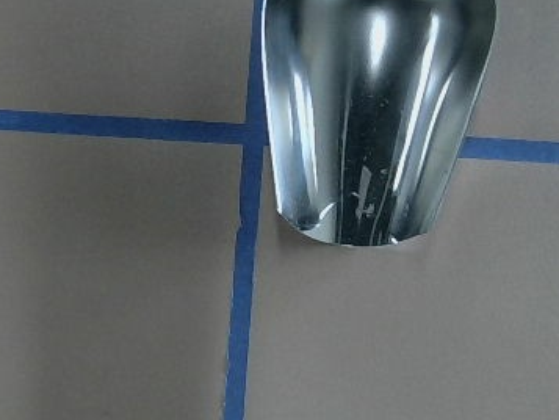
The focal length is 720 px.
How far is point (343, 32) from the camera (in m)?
0.313
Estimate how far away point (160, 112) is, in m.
0.353
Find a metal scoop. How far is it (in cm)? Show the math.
Pixel: (381, 71)
Edge pixels: (262, 45), (490, 45)
Size in the image = 490 - 262 = 228 px
Real size ≈ 9.6 cm
Depth = focal length · real size / size in the image = 720 · 9.6 / 228 = 30.3 cm
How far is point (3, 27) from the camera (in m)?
0.359
